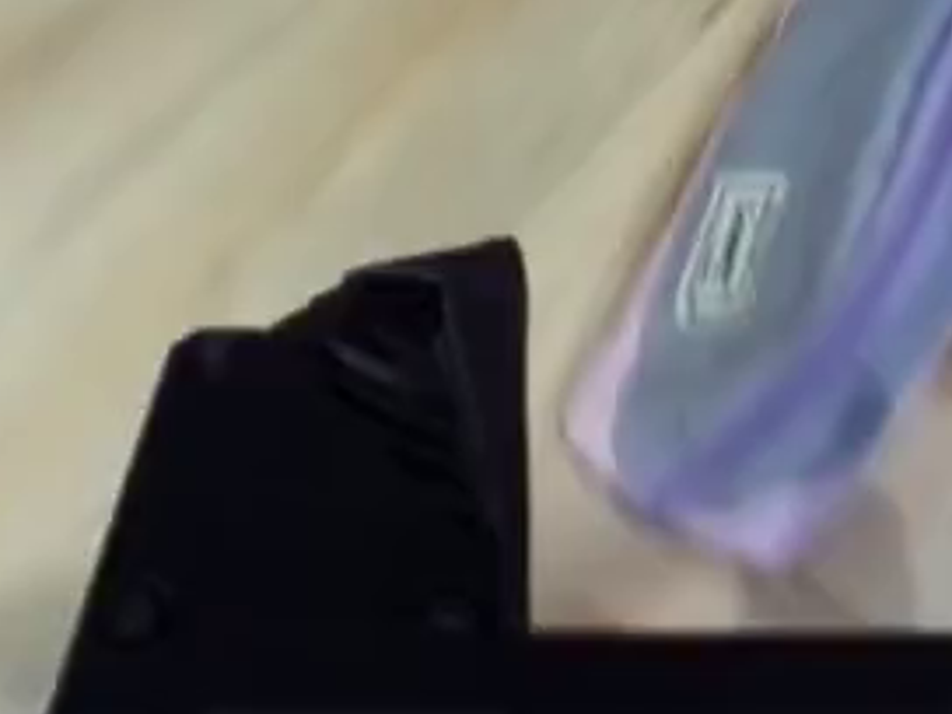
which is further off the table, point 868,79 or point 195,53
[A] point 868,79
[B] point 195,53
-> [A]
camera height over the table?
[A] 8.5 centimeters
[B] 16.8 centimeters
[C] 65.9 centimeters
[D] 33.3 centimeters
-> [D]
